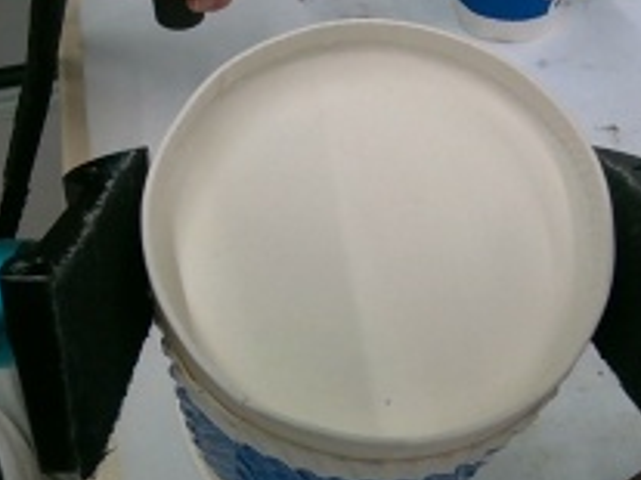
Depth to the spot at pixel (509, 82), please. 3.8 inches, roughly.
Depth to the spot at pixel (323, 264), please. 3.5 inches, roughly.
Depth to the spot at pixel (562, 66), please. 14.7 inches, roughly.
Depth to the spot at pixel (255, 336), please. 3.3 inches, roughly.
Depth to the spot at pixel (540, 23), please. 15.1 inches, roughly.
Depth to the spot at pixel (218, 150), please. 3.7 inches, roughly.
